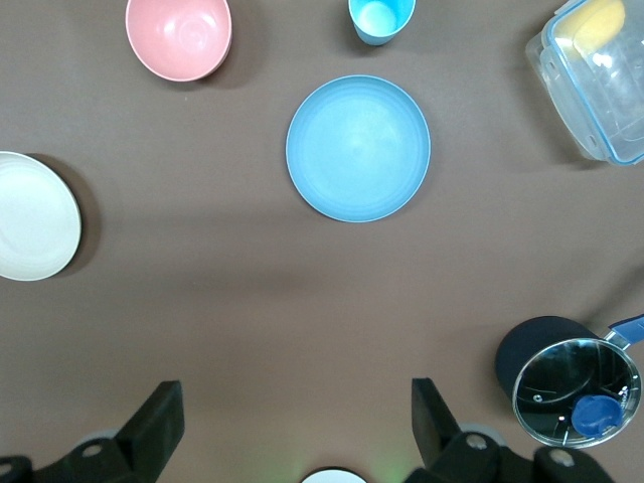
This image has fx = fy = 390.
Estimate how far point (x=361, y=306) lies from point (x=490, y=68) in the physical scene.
About 15.0 inches
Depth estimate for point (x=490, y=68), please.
About 20.5 inches
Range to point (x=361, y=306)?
About 23.9 inches
